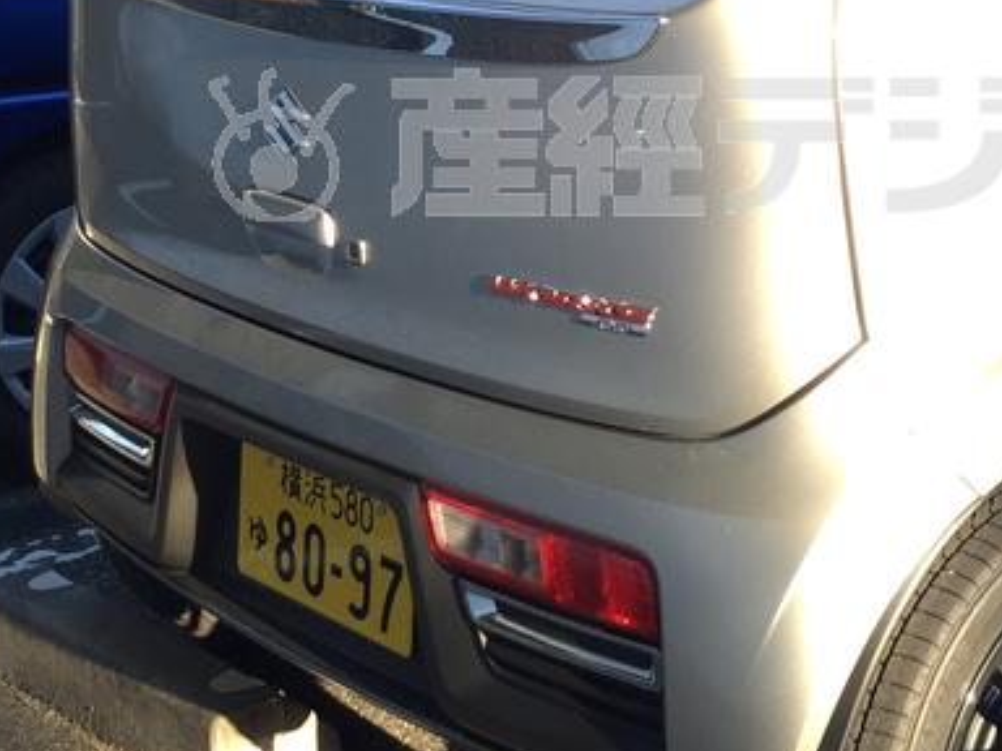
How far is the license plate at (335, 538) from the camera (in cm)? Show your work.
Endpoints: (245, 444), (411, 656)
Actual span ≈ 28.5 cm
Apparent span = sqrt((411 - 245)^2 + (656 - 444)^2) = 269 px
Focal length ≈ 2240 px
Distance from the camera = focal length * actual span / apparent span = 2240 * 28.5 / 269 = 237.3 cm
